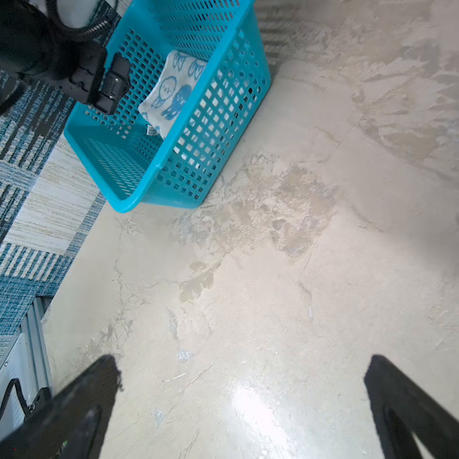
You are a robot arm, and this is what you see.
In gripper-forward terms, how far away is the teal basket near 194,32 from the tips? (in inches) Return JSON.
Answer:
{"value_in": 16.4}
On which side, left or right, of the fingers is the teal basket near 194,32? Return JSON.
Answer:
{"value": "left"}
